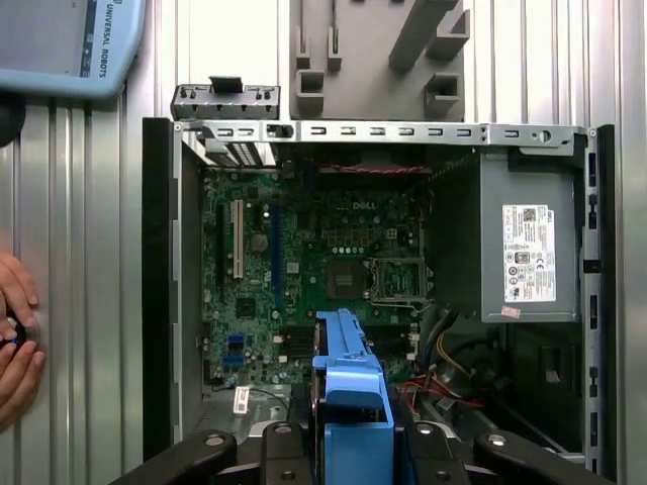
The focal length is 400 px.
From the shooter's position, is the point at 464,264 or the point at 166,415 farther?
the point at 464,264

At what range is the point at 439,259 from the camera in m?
0.411

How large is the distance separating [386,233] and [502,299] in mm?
164

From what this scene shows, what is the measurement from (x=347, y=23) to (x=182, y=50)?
0.195 m

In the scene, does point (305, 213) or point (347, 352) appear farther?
point (305, 213)

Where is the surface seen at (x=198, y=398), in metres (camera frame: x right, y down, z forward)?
(-0.134, 0.162, 0.427)

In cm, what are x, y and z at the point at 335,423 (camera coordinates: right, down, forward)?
(0.3, 5.3, 12.0)

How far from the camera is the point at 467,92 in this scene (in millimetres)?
482

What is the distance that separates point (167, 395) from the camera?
0.289 m

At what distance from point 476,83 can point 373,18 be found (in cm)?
14.6

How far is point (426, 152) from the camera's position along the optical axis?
31.5cm

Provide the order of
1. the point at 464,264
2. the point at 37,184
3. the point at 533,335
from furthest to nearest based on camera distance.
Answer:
the point at 37,184 → the point at 533,335 → the point at 464,264

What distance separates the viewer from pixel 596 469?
12.15 inches

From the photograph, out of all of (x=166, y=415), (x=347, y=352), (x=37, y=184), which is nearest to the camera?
(x=347, y=352)

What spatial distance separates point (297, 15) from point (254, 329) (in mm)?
363

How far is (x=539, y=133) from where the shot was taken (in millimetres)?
304

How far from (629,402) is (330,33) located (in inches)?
22.36

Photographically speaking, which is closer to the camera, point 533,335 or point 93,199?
point 533,335

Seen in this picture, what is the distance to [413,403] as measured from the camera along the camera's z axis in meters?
0.438

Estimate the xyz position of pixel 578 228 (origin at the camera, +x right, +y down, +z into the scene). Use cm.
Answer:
(20.3, -1.5, 31.5)

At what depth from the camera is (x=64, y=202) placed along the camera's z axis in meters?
0.454

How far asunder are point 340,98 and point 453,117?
0.138 m

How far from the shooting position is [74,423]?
45.3cm
